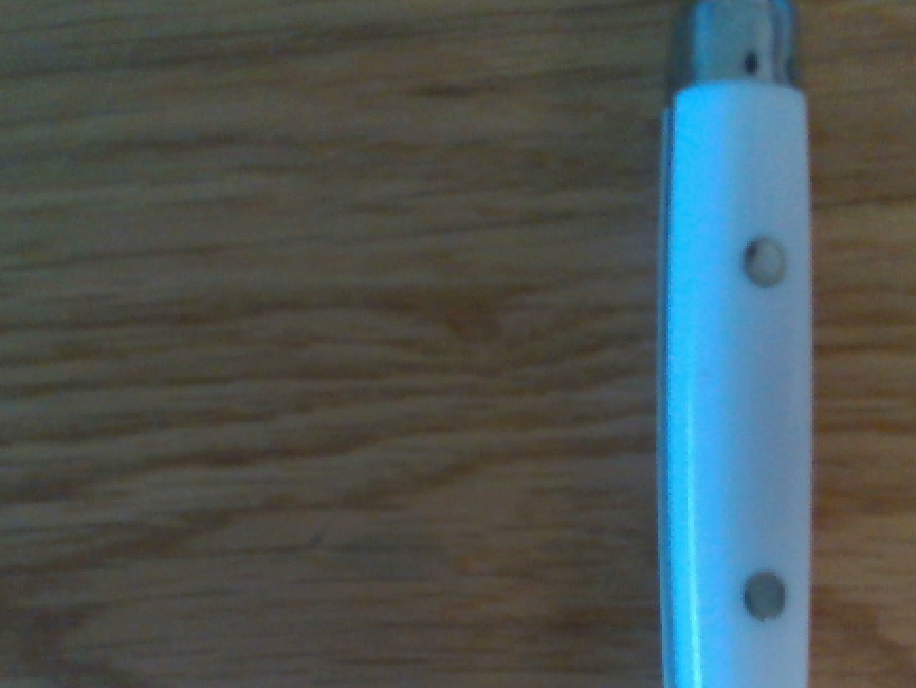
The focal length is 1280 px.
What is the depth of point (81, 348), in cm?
15.0
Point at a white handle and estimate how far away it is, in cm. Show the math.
Position in the image: (737, 172)
Edge pixels: (661, 432), (811, 432)
Apparent span = 811 - 661 = 150 px
Real span ≈ 1.5 cm
Distance from the camera = focal length × real span / apparent span = 1280 × 1.5 / 150 = 12.8 cm
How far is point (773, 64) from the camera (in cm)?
13.5
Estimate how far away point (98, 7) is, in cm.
15.2
